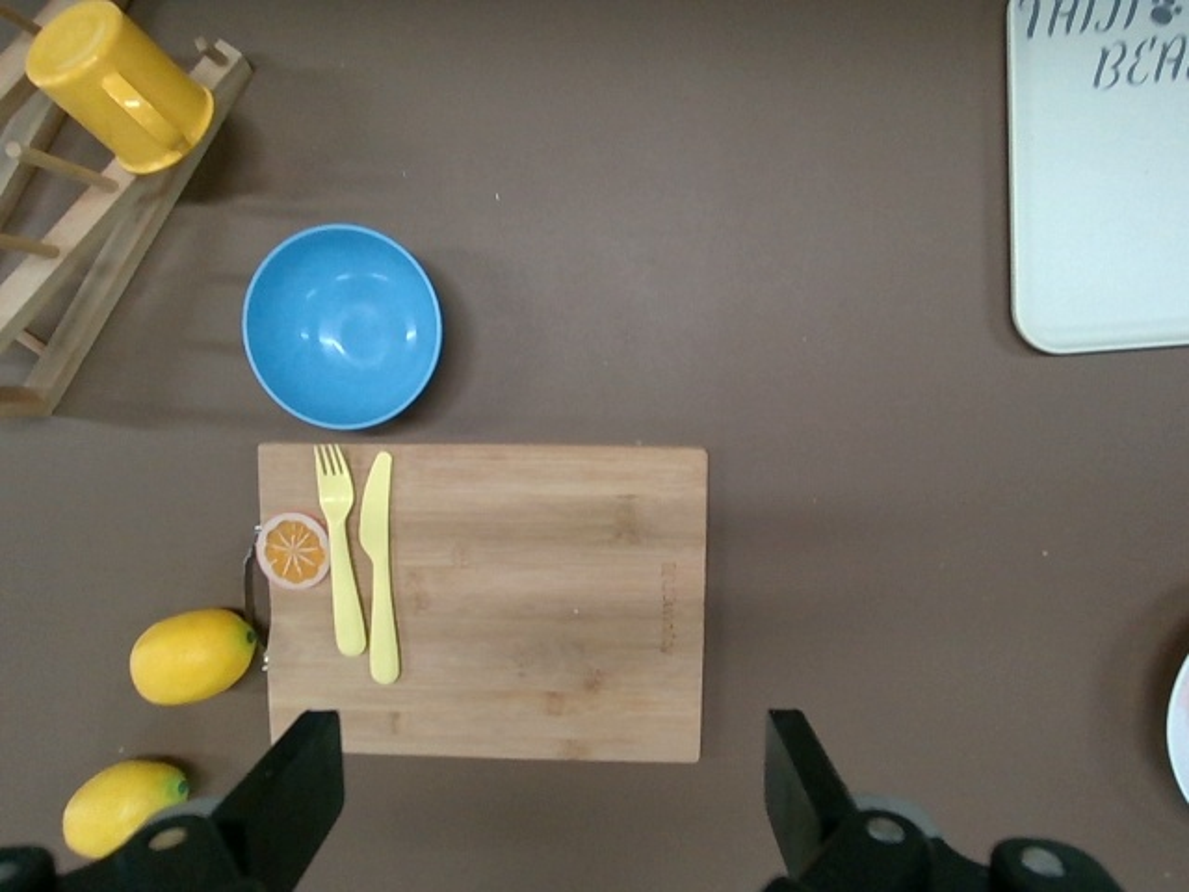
> i need the depth for the cutting board @ (550, 562)
In inches, please.
~20.8 inches
> Would the orange @ (290, 543) go between two walls 3.1 inches apart? Reply YES or NO.
YES
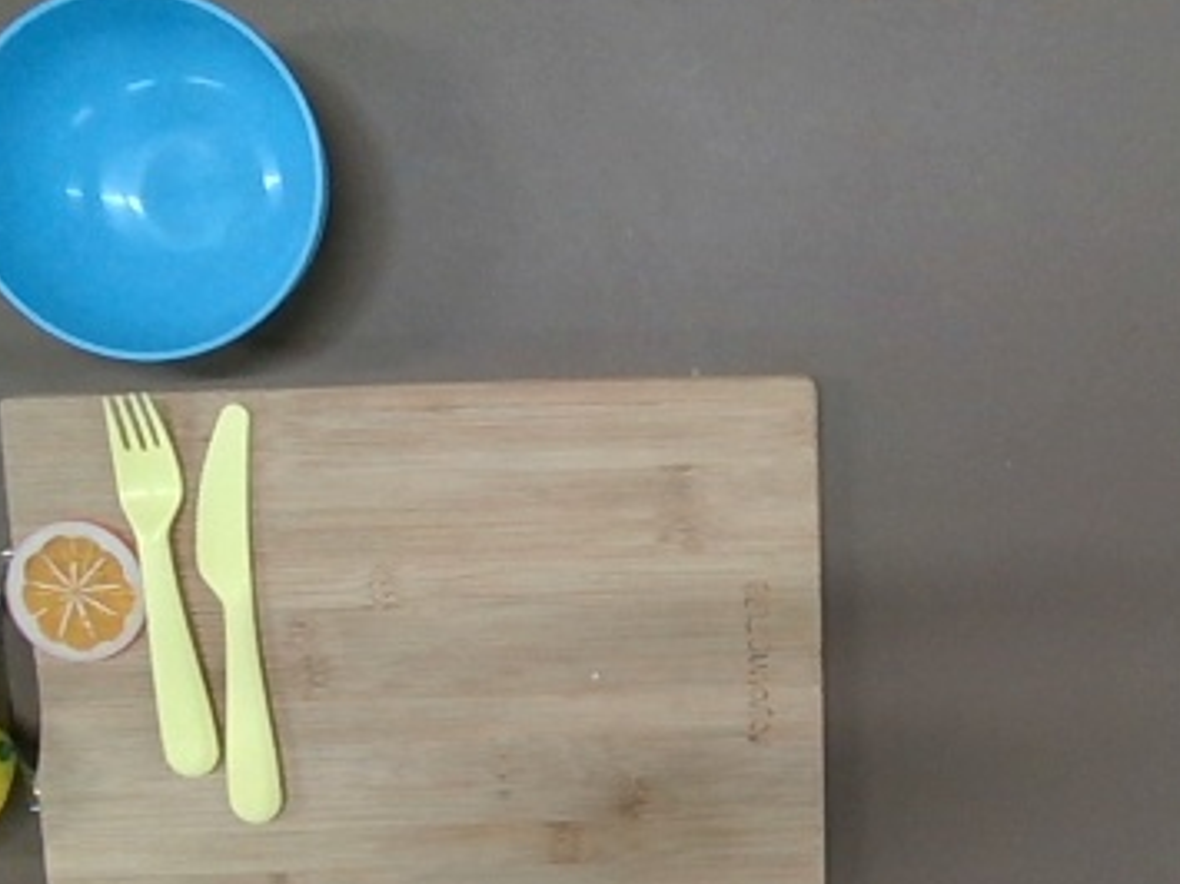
> i need the depth for the orange @ (74, 596)
In inches, please.
~20.6 inches
